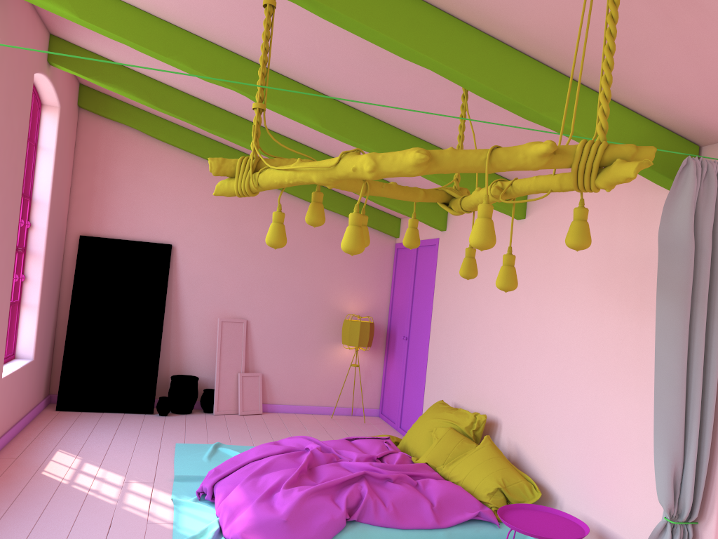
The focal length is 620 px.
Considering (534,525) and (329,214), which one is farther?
(329,214)

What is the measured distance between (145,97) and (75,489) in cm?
390

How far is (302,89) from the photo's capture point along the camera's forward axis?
16.8 feet

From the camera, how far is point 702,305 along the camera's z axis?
3417 millimetres

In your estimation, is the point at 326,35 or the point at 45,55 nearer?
the point at 326,35

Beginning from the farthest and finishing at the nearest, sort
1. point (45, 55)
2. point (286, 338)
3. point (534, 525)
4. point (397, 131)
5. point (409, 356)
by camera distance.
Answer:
point (286, 338) → point (409, 356) → point (45, 55) → point (397, 131) → point (534, 525)

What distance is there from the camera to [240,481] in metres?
4.98

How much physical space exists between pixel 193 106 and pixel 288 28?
279 cm

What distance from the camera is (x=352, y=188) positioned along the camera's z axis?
127 inches

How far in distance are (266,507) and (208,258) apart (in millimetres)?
4770

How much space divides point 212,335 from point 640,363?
19.4ft

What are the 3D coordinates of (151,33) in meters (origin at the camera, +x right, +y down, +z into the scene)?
(-1.60, -1.88, 4.81)

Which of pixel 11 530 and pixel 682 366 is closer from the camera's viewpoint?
pixel 682 366

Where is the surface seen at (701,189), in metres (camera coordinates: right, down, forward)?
(1.89, -0.48, 3.43)

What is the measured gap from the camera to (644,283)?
4.11 m

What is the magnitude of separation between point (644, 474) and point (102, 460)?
15.5ft

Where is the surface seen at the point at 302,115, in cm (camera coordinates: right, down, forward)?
(-47, -133, 513)

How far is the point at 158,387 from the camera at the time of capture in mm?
8380

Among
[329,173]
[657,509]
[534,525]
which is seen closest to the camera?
[329,173]

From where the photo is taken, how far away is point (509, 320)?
5769 millimetres

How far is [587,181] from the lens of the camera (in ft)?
7.69

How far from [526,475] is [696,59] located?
335 cm

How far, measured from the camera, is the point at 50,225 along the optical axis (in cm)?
717
